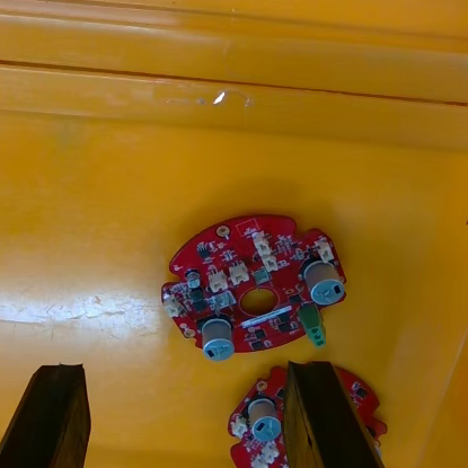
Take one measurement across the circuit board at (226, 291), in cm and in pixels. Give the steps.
Physical span ≈ 9.0 cm
Edge pixels: (167, 313), (336, 253)
Apparent span = √((336 − 167)² + (313 − 253)²) = 179 px
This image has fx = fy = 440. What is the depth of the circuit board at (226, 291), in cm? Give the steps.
Depth = focal length × physical span / apparent span = 440 × 9.0 / 179 = 22.1 cm
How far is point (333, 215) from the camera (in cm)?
22.2
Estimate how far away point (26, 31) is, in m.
0.137
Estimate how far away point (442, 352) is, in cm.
24.8
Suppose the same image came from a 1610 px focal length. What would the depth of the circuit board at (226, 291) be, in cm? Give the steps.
Depth = focal length × physical span / apparent span = 1610 × 9.0 / 179 = 80.9 cm
